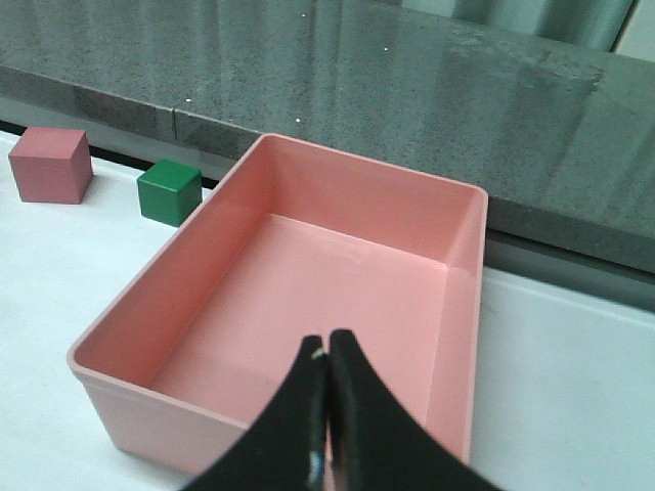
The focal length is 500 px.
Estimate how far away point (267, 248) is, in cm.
53.6
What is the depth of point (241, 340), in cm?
43.9
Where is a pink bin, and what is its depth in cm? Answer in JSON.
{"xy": [451, 338], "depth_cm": 42.0}
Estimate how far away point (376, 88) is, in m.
0.687
